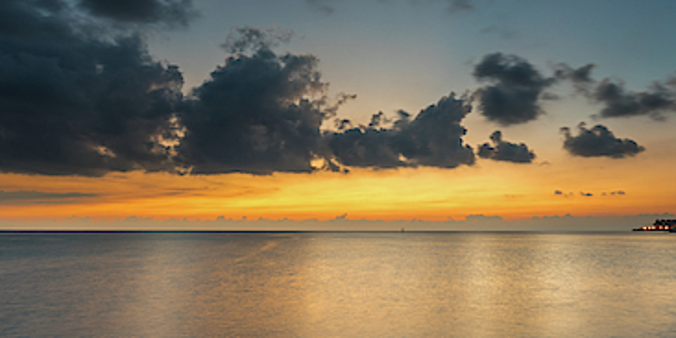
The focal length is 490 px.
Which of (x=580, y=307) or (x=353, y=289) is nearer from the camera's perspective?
(x=580, y=307)

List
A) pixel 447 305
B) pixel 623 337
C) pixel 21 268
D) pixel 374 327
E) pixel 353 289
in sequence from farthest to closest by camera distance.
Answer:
1. pixel 21 268
2. pixel 353 289
3. pixel 447 305
4. pixel 374 327
5. pixel 623 337

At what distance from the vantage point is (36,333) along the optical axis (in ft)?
66.9

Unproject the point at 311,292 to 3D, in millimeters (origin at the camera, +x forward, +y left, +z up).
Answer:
(32202, 1610, -8198)

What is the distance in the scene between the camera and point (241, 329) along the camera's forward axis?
20001 mm

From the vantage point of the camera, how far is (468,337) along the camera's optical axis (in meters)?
17.2

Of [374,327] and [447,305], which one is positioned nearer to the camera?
[374,327]

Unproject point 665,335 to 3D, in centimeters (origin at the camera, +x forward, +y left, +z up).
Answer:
(1601, -1198, -608)

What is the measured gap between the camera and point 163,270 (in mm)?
51820

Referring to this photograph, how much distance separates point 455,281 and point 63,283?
30235mm

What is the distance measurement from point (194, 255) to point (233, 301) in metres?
56.3

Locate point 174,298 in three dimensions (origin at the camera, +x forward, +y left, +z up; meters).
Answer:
(30.26, 9.44, -7.78)

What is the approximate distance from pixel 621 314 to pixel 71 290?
111 ft

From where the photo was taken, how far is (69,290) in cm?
3516

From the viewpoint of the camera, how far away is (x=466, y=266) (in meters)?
55.4

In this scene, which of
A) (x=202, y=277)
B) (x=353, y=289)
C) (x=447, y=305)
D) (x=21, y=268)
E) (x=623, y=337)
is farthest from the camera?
(x=21, y=268)

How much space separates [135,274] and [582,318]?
4077 centimetres

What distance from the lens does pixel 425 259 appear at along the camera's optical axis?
233 feet

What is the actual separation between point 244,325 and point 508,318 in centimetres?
1147

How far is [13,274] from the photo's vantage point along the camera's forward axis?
161 ft

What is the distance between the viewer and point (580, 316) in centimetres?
2058

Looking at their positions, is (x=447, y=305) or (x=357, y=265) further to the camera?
(x=357, y=265)

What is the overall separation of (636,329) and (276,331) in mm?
14145
